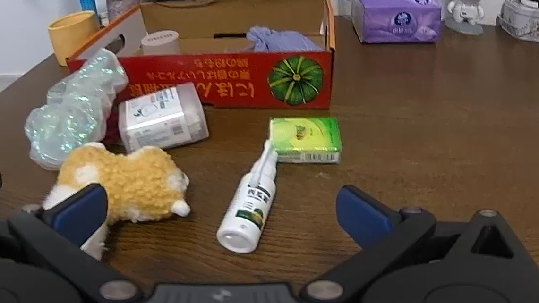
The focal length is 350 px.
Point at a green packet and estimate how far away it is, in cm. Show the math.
Pixel: (305, 140)
Opposite edges: (269, 140), (340, 140)
Size in pixels = 340 - 269 = 71 px
True size: about 6.4 cm
Depth = focal length * true size / size in pixels = 350 * 6.4 / 71 = 31.5 cm
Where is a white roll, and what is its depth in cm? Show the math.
Pixel: (160, 43)
Opposite edges: (140, 43), (179, 42)
Size in pixels = sqrt((179 - 140)^2 + (43 - 42)^2) = 39 px
True size: about 5.4 cm
Depth = focal length * true size / size in pixels = 350 * 5.4 / 39 = 48.5 cm
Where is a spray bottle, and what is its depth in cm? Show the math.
Pixel: (249, 207)
Opposite edges: (236, 189), (271, 205)
Size in pixels = sqrt((271 - 236)^2 + (205 - 189)^2) = 38 px
True size: about 2.8 cm
Depth = focal length * true size / size in pixels = 350 * 2.8 / 38 = 25.8 cm
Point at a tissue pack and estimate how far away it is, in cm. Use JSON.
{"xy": [395, 16], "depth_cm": 48.0}
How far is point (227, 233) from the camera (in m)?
0.23
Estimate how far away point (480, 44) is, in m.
0.48
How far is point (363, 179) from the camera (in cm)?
28.1
